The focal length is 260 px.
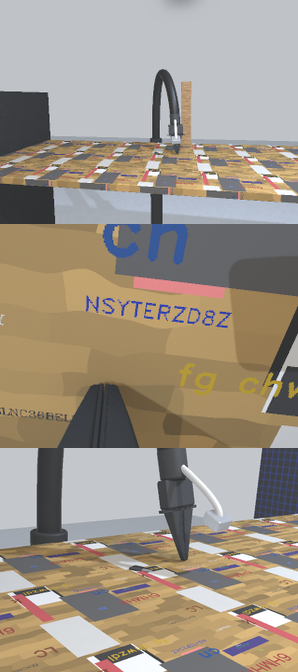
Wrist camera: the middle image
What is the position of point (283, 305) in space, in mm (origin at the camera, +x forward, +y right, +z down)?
(99, 50, -12)

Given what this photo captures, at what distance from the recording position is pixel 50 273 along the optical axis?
0.297 feet

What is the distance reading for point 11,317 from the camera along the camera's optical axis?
0.098m

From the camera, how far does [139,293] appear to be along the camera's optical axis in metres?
0.095

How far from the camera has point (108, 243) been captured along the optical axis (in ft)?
0.282

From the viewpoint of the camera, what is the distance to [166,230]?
85 mm

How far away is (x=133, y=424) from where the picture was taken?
12.8 centimetres

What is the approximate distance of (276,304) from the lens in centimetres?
9.9

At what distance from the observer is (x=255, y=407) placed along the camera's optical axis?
0.408 feet

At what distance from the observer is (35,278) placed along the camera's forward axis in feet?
0.299
